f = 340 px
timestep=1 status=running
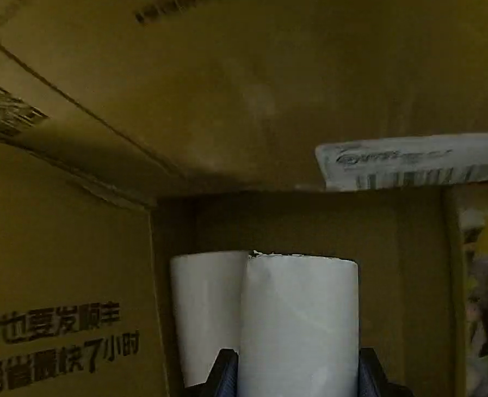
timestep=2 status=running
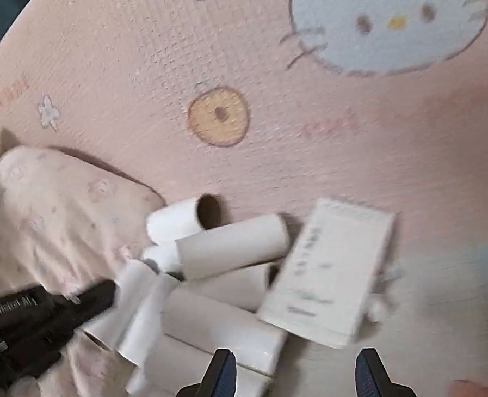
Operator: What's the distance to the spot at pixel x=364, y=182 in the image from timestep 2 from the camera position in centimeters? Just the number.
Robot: 31.2
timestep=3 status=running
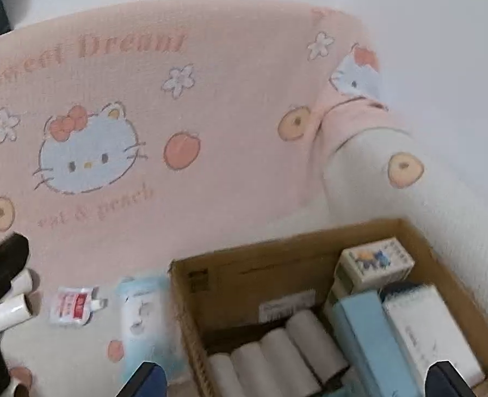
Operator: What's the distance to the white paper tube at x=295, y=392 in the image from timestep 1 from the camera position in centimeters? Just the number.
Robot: 8.5
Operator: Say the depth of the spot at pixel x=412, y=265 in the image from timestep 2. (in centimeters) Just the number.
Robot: 27.8
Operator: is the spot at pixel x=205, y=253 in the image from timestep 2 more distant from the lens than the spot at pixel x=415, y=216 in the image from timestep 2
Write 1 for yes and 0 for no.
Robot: 1
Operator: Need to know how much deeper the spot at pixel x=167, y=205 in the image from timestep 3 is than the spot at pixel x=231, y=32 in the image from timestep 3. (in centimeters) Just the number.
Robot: 10.6
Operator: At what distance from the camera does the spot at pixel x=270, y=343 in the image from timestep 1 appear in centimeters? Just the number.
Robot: 9.2
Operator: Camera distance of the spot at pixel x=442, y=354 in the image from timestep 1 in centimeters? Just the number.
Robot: 14.5
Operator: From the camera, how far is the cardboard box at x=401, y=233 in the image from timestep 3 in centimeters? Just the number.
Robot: 41.6
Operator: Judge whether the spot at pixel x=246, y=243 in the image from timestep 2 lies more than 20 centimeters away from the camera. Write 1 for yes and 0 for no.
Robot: 1
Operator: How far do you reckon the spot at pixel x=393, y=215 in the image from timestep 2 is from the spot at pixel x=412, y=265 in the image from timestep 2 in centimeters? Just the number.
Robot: 5.2
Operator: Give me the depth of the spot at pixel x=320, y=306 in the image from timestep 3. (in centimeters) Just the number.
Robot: 44.3
